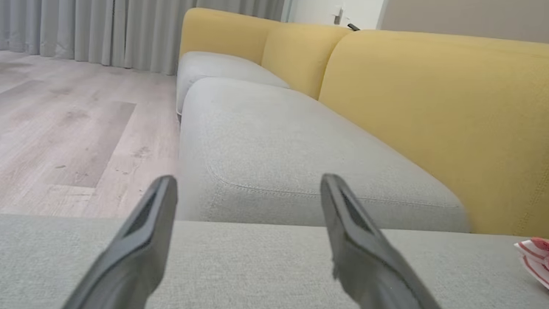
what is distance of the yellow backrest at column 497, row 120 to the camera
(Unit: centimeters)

about 79.1 cm

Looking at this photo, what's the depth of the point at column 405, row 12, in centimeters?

about 169.1 cm

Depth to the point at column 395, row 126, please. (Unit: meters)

about 1.117 m

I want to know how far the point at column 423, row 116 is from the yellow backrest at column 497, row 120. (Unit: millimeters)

about 230 mm

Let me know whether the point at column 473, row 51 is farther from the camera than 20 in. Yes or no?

yes

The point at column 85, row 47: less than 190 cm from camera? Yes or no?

no

